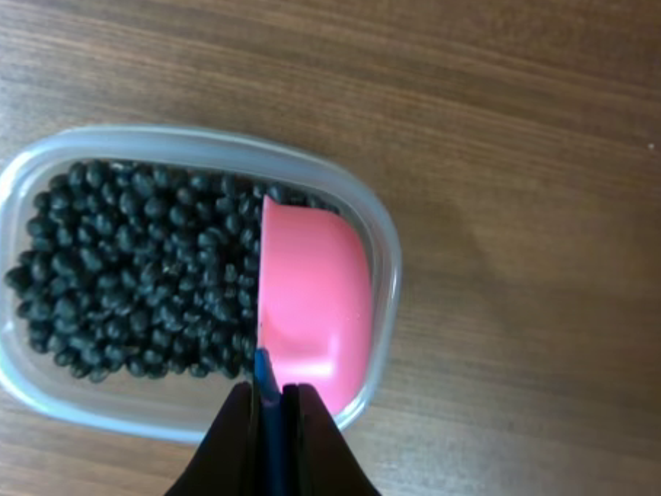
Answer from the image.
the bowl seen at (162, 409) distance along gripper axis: 8 cm
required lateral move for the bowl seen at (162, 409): Left
